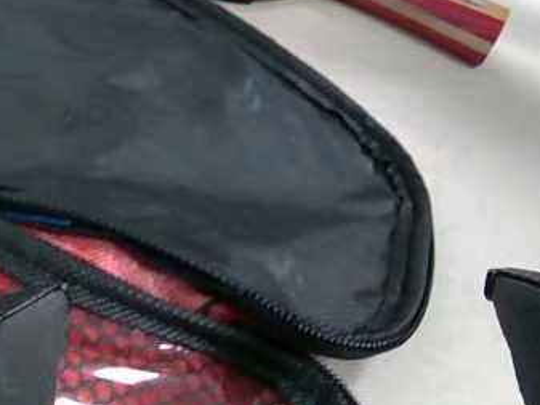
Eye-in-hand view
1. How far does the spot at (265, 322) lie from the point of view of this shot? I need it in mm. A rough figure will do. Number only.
125
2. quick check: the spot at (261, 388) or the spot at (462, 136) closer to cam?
spot at (261, 388)
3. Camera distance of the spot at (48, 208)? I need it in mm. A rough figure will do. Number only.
123
